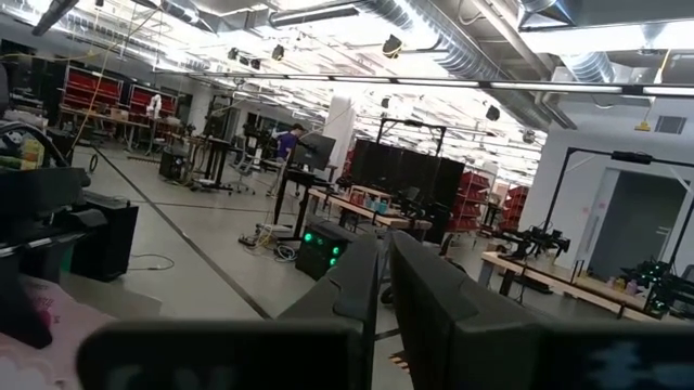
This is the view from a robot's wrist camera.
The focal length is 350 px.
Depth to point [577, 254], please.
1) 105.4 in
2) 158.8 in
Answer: 2) 158.8 in
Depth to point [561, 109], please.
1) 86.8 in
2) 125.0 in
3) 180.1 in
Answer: 3) 180.1 in
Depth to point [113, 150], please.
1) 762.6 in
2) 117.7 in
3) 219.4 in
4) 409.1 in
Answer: 3) 219.4 in
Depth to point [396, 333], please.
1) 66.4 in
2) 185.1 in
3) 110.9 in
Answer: 3) 110.9 in
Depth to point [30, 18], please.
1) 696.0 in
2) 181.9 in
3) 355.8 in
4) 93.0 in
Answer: 2) 181.9 in
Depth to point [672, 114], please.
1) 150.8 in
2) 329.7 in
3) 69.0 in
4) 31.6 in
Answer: 1) 150.8 in
